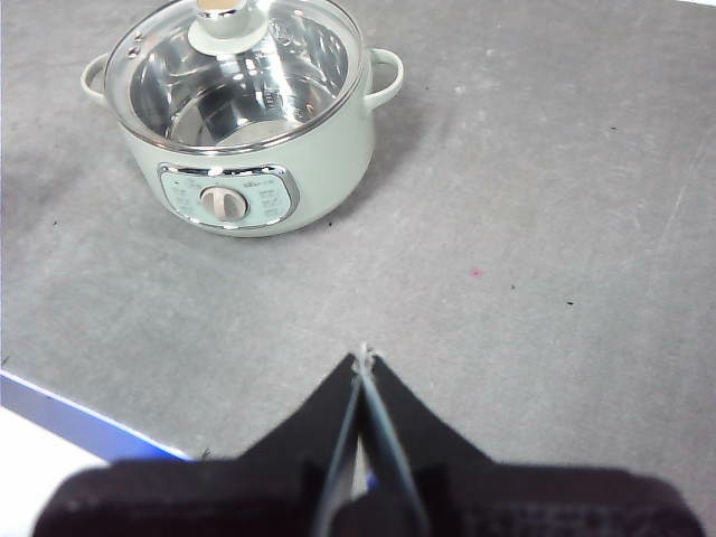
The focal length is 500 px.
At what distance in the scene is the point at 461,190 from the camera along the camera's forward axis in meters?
0.545

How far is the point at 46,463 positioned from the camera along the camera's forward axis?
0.415 m

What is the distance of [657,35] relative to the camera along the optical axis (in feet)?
2.171

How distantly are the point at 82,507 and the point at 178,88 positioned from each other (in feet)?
1.799

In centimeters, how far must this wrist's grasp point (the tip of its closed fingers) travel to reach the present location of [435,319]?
34.1

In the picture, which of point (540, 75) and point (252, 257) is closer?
point (252, 257)

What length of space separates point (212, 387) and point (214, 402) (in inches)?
0.53

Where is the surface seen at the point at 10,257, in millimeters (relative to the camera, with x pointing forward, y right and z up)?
(524, -369, 9)

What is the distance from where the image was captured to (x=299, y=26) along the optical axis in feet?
1.686

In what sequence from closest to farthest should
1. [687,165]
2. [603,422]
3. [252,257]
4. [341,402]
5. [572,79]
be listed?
[341,402]
[603,422]
[252,257]
[687,165]
[572,79]

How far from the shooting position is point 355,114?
453 millimetres

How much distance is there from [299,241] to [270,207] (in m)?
0.070

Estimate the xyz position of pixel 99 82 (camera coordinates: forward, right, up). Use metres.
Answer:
(0.527, -0.279, 0.192)

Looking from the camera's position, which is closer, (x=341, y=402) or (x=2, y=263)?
(x=341, y=402)

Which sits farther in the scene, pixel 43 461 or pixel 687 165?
pixel 687 165

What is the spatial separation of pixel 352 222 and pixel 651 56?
447 mm

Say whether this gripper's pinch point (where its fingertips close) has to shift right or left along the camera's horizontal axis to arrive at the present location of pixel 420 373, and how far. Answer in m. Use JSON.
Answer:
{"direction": "right", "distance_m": 0.047}

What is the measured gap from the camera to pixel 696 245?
1.623 ft

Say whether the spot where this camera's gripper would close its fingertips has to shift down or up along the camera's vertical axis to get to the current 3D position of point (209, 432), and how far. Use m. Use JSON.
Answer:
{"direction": "down", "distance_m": 0.113}

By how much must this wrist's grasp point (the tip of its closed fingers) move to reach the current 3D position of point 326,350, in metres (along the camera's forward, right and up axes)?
(0.324, -0.037, -0.050)

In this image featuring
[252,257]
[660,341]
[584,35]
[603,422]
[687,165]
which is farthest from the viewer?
[584,35]

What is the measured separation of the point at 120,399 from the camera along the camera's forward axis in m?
0.442

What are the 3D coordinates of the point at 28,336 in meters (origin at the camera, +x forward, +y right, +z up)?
(0.477, -0.319, -0.065)

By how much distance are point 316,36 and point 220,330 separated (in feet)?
1.004

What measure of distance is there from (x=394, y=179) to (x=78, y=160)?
14.55 inches

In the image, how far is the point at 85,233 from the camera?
1.762 ft

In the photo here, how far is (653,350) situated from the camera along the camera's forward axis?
1.449 feet
